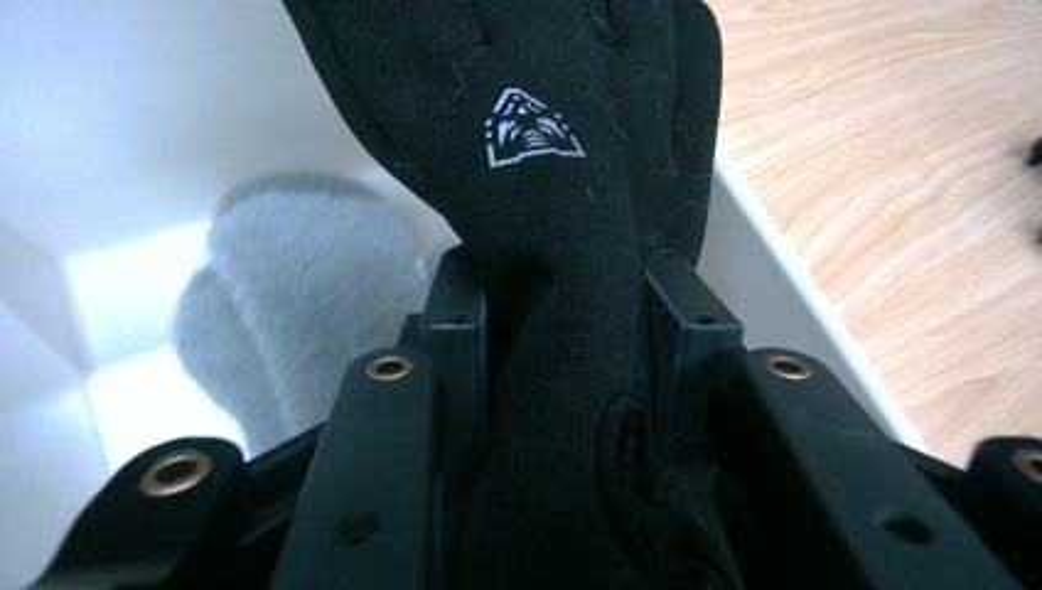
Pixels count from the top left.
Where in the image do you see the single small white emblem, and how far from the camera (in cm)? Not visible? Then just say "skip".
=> (529, 131), 9.5 centimetres
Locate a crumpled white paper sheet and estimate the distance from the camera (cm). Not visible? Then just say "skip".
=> skip
